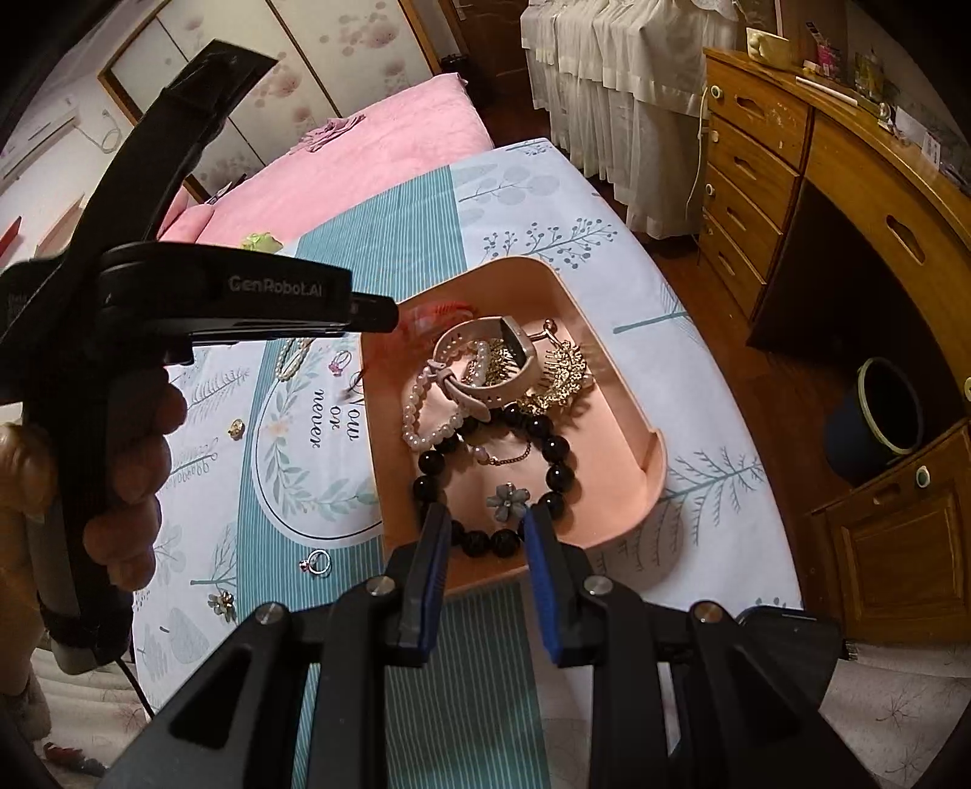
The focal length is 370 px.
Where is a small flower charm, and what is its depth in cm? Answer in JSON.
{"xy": [510, 499], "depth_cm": 19.1}
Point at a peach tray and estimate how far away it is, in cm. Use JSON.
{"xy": [618, 459], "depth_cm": 19.2}
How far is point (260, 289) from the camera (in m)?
0.083
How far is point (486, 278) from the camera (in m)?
0.228
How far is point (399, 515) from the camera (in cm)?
18.1
